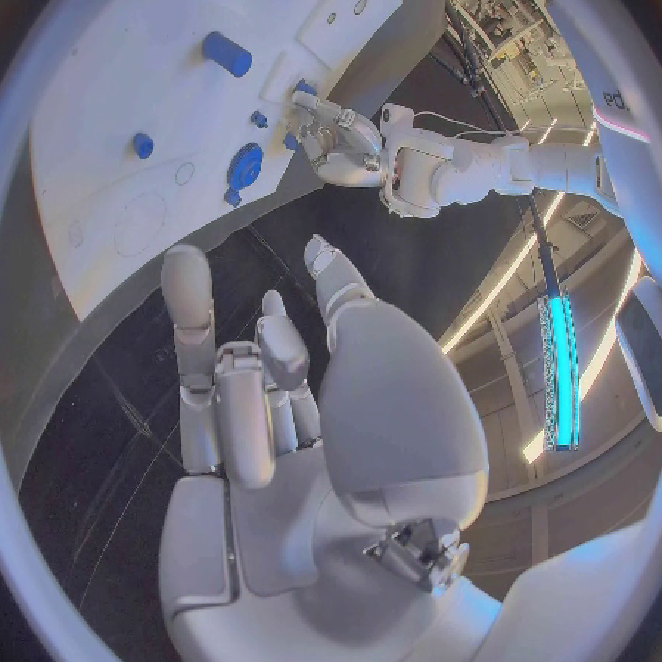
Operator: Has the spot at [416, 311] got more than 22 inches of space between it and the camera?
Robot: yep
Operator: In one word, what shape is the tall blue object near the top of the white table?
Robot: Cylinder
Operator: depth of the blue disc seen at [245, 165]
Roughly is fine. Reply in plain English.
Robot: I'd estimate 8 inches.
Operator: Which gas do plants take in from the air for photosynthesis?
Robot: Carbon dioxide
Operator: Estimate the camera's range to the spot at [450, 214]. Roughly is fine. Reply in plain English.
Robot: The camera is 37 inches from the spot at [450, 214].
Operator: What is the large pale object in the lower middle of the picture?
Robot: It is a robotic hand with jointed fingers and a thumb.
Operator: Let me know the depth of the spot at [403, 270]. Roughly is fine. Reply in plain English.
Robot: 41 inches.
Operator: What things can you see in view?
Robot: I can see two robotic hands, a white table with several blue parts on it, a dark floor, and bright strip lights.
